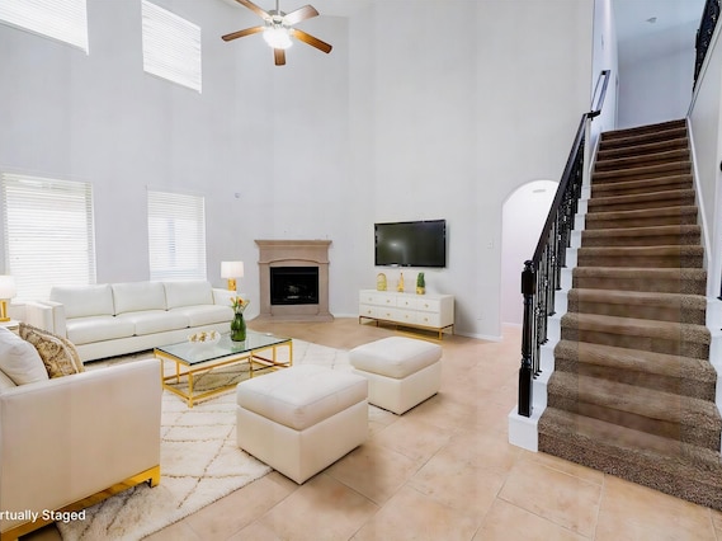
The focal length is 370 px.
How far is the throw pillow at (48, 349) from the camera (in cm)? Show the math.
Opposite edges: (24, 322), (62, 376)
True size ≈ 32.1 cm
Apparent size = √((62 − 24)² + (376 − 322)²) = 66 px
Depth = focal length × true size ÷ apparent size = 370 × 32.1 ÷ 66 = 180.0 cm
